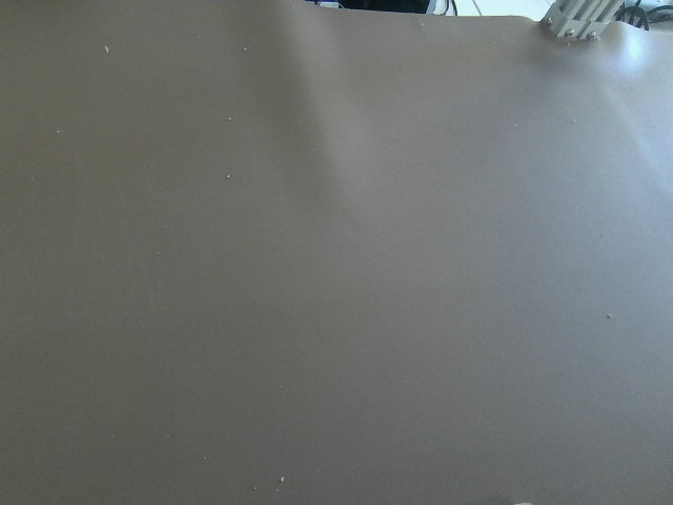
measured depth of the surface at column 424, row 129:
441 millimeters
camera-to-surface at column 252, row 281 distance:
330 millimeters
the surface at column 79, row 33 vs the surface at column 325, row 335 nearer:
the surface at column 325, row 335
